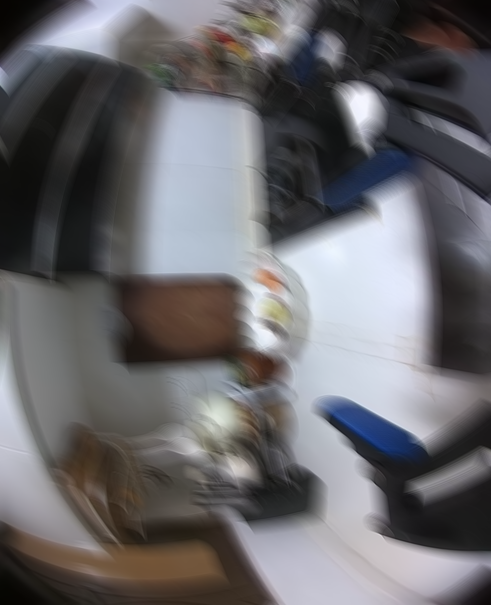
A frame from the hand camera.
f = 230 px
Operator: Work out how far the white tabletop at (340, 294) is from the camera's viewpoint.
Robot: About 0.448 metres
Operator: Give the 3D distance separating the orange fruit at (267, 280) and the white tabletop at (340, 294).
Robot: About 0.262 metres
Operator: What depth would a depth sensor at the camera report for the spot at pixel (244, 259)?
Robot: About 0.792 metres
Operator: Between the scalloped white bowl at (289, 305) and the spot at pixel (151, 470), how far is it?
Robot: About 0.673 metres
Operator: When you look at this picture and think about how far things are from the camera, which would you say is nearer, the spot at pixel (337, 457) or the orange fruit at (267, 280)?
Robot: The spot at pixel (337, 457)
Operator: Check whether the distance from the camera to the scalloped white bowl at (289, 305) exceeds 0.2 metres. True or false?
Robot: True
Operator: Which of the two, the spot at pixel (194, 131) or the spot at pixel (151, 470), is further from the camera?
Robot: The spot at pixel (194, 131)
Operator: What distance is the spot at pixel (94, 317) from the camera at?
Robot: About 0.595 metres
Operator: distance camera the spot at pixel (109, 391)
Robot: About 0.608 metres
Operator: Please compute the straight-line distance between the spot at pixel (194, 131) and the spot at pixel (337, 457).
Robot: About 1.165 metres
